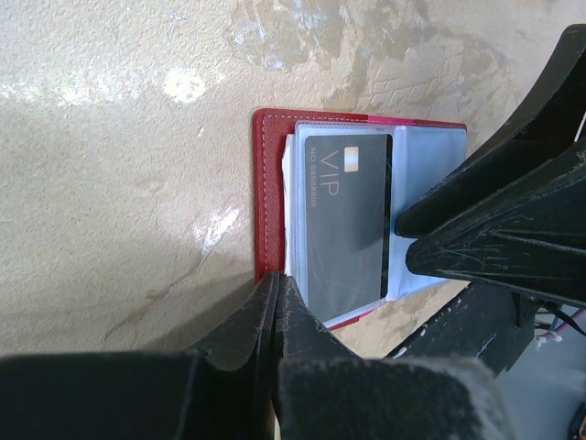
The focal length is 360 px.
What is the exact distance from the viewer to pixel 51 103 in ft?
0.320

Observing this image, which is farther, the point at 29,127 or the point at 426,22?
the point at 426,22

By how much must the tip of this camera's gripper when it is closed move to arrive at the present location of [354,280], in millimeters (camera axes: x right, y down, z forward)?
(36, 4, 27)

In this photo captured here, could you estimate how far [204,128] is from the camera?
126 millimetres

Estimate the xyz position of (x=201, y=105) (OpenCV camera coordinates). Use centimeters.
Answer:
(-3.4, -4.1, 12.4)

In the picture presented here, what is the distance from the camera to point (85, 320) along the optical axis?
4.40 inches

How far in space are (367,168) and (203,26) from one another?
90 mm

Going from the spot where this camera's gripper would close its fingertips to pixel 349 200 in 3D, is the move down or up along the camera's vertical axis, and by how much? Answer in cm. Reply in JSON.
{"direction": "up", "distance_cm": 3.5}

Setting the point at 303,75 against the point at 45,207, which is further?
the point at 303,75

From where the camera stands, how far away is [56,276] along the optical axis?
10.5 cm

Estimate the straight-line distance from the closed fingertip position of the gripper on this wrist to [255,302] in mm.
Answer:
39

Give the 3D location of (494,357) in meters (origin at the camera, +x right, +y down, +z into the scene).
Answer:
(0.177, 0.121, 0.318)

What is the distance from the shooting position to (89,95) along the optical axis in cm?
10.3

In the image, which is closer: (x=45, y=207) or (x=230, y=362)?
(x=230, y=362)

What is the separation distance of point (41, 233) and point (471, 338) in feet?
0.970

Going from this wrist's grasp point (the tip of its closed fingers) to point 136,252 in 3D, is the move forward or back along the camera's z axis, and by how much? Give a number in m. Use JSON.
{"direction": "back", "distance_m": 0.030}

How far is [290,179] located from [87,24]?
8.1 centimetres

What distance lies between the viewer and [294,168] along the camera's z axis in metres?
0.143

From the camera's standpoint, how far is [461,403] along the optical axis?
1.21 inches

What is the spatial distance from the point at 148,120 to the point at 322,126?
0.068 metres

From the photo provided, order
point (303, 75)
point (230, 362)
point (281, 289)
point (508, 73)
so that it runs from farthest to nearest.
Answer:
1. point (508, 73)
2. point (303, 75)
3. point (281, 289)
4. point (230, 362)

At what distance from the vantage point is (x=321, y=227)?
0.514 feet

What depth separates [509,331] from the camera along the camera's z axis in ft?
1.089

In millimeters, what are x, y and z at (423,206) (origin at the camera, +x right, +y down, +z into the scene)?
(62, -8, 178)

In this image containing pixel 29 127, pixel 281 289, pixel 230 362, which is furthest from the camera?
pixel 281 289

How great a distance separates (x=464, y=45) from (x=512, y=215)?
0.135 m

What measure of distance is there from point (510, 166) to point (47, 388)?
185 millimetres
